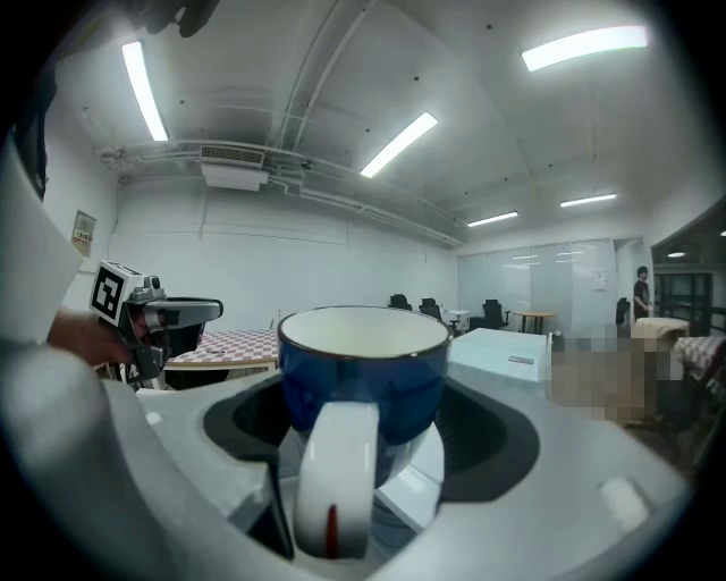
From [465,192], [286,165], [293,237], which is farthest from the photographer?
[465,192]

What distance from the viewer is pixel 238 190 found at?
8.049 ft

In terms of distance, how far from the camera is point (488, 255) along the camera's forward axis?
15.196 ft

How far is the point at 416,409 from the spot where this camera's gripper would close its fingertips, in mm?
61

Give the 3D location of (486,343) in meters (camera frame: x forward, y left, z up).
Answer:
(1.414, -1.186, -0.517)

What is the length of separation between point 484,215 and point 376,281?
4058mm

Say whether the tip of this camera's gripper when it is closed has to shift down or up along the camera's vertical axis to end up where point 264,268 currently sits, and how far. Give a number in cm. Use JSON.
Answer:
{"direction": "up", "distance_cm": 43.6}

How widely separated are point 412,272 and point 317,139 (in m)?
3.762

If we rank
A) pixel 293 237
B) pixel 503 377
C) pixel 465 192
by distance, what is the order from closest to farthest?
pixel 503 377
pixel 293 237
pixel 465 192

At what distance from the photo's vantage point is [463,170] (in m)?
3.058

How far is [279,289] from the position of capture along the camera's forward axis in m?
2.906

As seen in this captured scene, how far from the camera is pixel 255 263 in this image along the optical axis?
269.0cm

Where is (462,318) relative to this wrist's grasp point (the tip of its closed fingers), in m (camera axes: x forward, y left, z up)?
(3.636, -2.366, -0.626)

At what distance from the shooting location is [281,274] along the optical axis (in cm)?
292.4

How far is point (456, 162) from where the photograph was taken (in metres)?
2.852

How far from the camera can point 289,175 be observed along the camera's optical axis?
2.407 m

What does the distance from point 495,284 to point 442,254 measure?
1.914 m

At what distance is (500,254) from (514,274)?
717 mm

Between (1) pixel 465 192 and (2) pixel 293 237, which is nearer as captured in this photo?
(2) pixel 293 237

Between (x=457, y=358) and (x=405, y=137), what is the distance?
7.338 ft

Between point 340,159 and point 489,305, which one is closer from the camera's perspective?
point 340,159

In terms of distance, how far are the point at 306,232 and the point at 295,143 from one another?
158.0 cm

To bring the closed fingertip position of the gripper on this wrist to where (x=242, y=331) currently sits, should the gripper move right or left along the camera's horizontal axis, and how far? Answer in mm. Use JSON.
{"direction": "left", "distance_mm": 1463}

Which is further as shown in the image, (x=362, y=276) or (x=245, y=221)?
(x=362, y=276)

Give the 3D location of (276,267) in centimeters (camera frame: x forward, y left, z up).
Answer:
(287.6, 157.9, 41.1)

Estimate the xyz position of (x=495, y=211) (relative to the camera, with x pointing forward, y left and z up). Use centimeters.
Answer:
(409.2, -391.0, 233.4)

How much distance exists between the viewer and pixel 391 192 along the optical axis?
13.081ft
